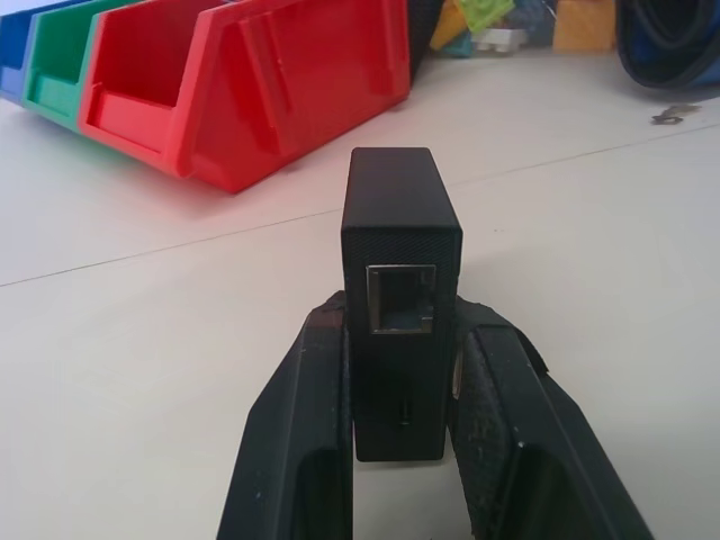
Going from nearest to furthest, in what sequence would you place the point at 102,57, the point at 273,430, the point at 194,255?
the point at 273,430 < the point at 194,255 < the point at 102,57

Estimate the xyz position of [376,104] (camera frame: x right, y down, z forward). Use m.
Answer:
(0.010, -0.106, 0.278)

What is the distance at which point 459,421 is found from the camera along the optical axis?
0.258ft

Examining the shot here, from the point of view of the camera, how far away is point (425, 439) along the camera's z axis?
0.291 ft

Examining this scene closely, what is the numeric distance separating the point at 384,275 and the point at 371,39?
0.227m

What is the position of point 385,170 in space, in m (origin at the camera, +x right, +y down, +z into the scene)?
(0.005, -0.021, 0.093)

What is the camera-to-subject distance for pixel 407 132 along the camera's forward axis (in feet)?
0.842

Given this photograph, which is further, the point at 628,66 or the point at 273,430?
the point at 628,66

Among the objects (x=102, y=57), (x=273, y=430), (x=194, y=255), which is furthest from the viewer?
(x=102, y=57)

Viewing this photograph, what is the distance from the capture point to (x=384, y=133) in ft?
0.857

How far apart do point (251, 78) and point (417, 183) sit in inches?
6.09

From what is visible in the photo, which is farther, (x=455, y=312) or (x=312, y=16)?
(x=312, y=16)

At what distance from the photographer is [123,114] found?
0.247 meters

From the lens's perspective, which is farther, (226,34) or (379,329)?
(226,34)

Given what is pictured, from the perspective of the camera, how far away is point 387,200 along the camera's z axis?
0.079 m

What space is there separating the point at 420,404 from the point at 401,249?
3.2 centimetres

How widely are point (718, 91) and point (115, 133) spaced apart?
1.087 ft

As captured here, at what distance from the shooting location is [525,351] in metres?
0.072

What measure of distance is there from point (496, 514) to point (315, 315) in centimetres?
4.3

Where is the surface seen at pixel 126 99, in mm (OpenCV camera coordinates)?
(-130, -96, 245)

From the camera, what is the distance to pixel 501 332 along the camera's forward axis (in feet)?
0.241

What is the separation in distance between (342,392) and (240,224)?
15.7 centimetres

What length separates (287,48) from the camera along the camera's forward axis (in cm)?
21.5
